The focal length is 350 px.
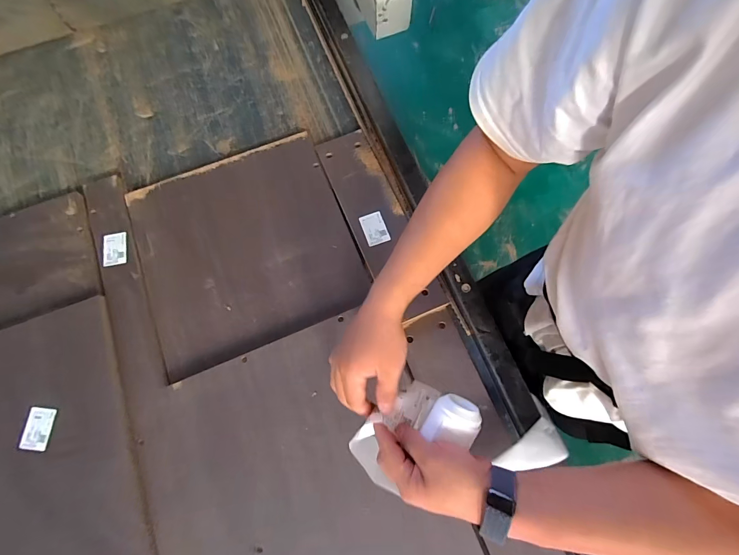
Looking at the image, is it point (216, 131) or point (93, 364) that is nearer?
point (93, 364)

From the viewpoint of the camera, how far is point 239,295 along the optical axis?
60.5 cm

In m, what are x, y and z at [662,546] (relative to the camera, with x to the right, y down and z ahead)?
(0.237, 0.217, 0.279)

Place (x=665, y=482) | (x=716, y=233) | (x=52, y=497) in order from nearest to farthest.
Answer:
(x=716, y=233) < (x=665, y=482) < (x=52, y=497)

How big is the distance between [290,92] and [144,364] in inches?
23.39

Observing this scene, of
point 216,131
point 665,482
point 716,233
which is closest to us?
point 716,233

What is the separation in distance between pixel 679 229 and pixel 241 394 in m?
0.559

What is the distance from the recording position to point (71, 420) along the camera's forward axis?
1.802 ft

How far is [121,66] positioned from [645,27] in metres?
0.956

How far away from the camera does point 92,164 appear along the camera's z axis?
69.3 cm

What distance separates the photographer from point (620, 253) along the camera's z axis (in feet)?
0.808

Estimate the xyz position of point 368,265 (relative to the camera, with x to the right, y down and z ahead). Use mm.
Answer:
(-2, -21, 600)

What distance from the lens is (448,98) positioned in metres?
1.669

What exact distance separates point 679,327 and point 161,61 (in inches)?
38.72

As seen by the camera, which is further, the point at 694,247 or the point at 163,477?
the point at 163,477

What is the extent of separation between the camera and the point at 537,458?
1.615 ft

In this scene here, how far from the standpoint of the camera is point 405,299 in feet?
1.256

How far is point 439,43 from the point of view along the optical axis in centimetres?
175.5

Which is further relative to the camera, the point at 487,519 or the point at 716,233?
the point at 487,519

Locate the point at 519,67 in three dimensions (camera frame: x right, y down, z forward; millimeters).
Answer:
(117, -162, 268)

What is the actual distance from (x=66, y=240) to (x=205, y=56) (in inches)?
18.62

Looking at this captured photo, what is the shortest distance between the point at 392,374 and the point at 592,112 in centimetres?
28.3

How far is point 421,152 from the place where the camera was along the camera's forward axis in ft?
5.145
